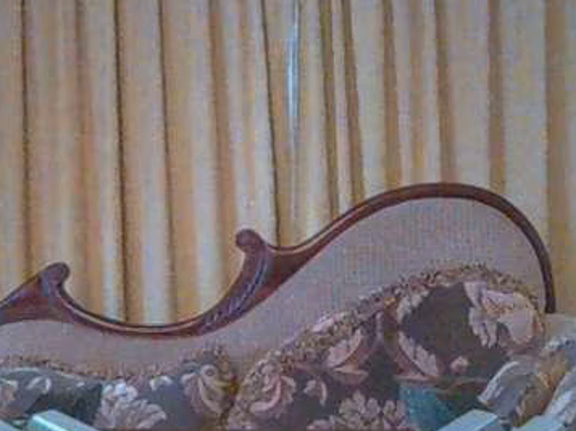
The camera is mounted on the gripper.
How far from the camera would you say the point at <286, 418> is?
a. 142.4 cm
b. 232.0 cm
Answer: a
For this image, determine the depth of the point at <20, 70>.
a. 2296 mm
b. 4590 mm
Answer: a
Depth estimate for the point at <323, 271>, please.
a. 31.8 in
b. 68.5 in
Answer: b
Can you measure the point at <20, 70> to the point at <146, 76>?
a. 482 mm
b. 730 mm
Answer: a
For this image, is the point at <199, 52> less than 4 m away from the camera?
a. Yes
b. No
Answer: a
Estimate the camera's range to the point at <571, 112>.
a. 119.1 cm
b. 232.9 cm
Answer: b
